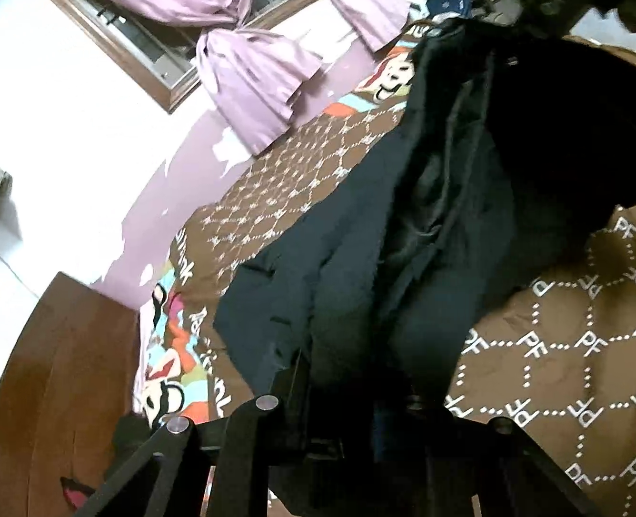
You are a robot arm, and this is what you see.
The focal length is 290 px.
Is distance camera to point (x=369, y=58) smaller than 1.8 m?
Yes
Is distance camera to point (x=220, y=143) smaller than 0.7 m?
No
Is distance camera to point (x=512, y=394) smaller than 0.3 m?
Yes
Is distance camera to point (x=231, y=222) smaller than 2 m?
Yes
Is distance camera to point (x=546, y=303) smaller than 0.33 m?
Yes
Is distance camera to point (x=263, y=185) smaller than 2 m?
Yes
